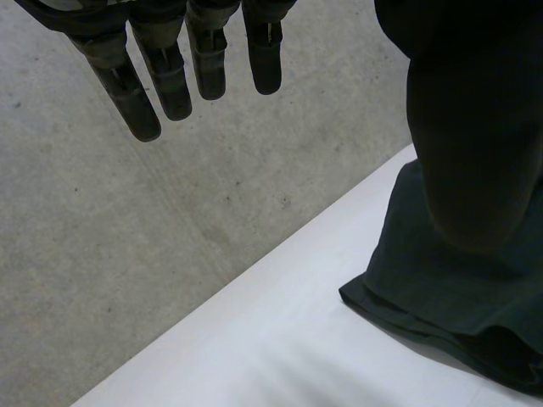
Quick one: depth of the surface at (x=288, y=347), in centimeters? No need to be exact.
37 cm
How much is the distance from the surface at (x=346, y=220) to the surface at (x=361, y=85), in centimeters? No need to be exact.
44 cm
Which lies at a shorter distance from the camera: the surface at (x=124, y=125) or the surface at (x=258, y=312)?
the surface at (x=258, y=312)
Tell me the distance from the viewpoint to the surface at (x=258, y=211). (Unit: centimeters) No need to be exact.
75 cm
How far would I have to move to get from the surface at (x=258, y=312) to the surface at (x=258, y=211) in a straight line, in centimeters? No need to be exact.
29 cm
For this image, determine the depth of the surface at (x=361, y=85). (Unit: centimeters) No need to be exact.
89 cm
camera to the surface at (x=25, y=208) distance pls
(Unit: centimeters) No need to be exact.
57 cm
